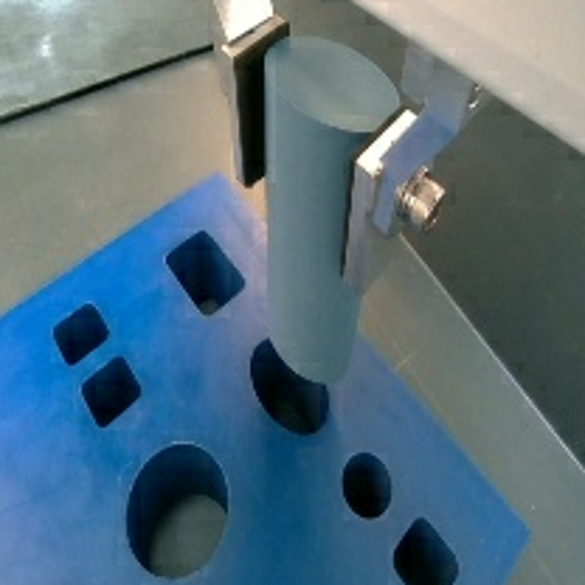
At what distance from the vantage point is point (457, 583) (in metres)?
0.179

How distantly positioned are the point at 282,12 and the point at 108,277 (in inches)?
10.46

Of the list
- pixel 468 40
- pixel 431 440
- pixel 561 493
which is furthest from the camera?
pixel 561 493

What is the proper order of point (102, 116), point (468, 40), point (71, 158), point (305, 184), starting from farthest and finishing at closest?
point (102, 116), point (71, 158), point (305, 184), point (468, 40)

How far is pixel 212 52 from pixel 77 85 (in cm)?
13.2

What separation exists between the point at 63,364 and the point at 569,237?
0.276 meters

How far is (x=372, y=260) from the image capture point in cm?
12.8

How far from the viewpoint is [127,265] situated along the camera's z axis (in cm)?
24.6

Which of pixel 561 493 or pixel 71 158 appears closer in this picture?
pixel 561 493

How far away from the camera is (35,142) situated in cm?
36.6

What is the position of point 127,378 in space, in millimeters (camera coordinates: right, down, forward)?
(-85, 33, 225)

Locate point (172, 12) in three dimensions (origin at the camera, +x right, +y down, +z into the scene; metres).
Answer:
(-0.117, -0.206, 0.428)

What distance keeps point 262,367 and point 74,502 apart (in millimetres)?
101

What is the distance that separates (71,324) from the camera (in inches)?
9.13

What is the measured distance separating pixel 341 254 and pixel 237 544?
10.5 cm

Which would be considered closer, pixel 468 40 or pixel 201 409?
pixel 468 40

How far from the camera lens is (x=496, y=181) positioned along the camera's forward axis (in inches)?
10.84

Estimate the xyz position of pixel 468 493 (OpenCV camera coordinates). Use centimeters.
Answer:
(7.9, 6.8, 19.7)

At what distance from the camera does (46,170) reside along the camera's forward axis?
35.1 cm

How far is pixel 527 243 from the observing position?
0.266m

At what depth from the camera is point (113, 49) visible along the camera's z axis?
0.407m

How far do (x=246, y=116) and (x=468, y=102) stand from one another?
65 mm

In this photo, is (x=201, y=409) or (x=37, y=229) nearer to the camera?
(x=201, y=409)
